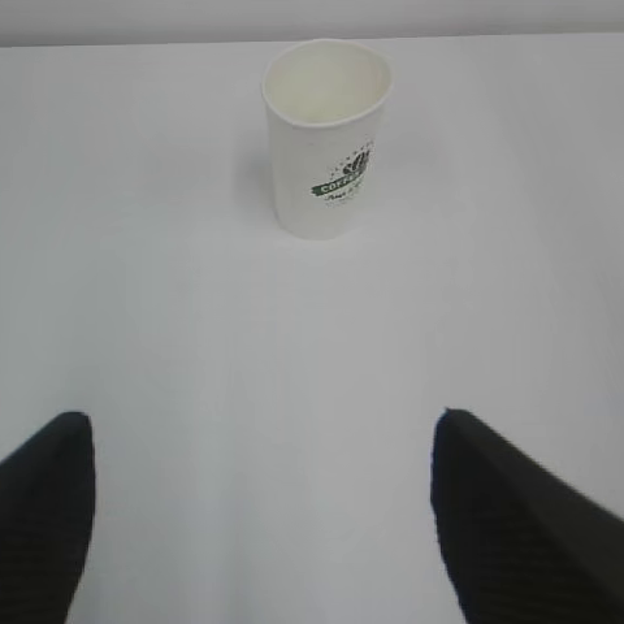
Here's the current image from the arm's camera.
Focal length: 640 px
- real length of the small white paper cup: 0.131 metres
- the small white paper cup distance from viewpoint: 0.379 metres
